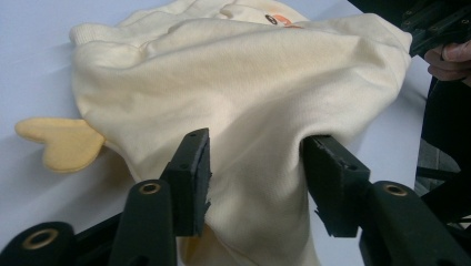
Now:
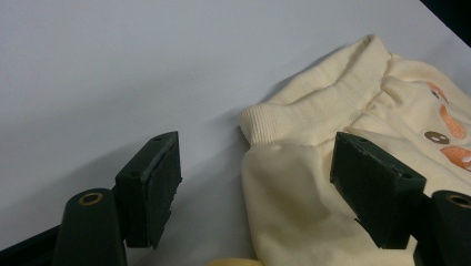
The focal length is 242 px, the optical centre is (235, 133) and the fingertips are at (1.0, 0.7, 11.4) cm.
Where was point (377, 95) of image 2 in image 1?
[214, 15]
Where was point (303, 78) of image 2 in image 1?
[145, 11]
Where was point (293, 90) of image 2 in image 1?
[132, 18]
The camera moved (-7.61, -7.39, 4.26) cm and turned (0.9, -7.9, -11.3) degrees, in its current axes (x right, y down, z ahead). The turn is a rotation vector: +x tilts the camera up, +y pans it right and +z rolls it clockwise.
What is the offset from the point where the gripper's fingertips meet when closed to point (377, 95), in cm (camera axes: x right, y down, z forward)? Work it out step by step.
Match in image 1: (214, 15)
Lens distortion: small
Without the rotation = (214, 15) rotated by (-0.9, 7.9, 11.3) degrees = (270, 21)
Parallax in x = 270 - 377 = -107 px
Pixels from centre = 270 - 235 = 35 px
Depth = (focal length * move right - pixels from centre * move ahead) / parallax = (242 * (-7.61) - 35 * 4.26) / (-107) = (-1841.62 - 149.1) / (-107) = -1990.72 / (-107) = 18.6 cm
Right of the camera = (x - centre x) * depth / focal length = (377 - 235) * 18.6 / 242 = 10.9 cm
Down from the camera = (y - centre y) * depth / focal length = (95 - 133) * 18.6 / 242 = -2.9 cm
Offset = (right, down, depth) - fingertips = (10.9, -2.9, 18.6) - (1.0, 0.7, 11.4) = (9.9, -3.6, 7.2) cm
Between the fingers? no
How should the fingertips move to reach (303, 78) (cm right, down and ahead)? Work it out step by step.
Match in image 1: (145, 11)
Lens distortion: small
Without the rotation = (145, 11) rotated by (-0.9, 7.9, 11.3) degrees = (205, 8)
Parallax in x = 205 - 303 = -98 px
Pixels from centre = 205 - 235 = -30 px
Depth = (focal length * move right - pixels from centre * move ahead) / parallax = (242 * (-7.61) - (-30) * 4.26) / (-98) = (-1841.62 - (-127.8)) / (-98) = -1713.82 / (-98) = 17.5 cm
Right of the camera = (x - centre x) * depth / focal length = (303 - 235) * 17.5 / 242 = 4.9 cm
Down from the camera = (y - centre y) * depth / focal length = (78 - 133) * 17.5 / 242 = -4.0 cm
Offset = (right, down, depth) - fingertips = (4.9, -4.0, 17.5) - (1.0, 0.7, 11.4) = (3.9, -4.7, 6.1) cm
Between the fingers? no
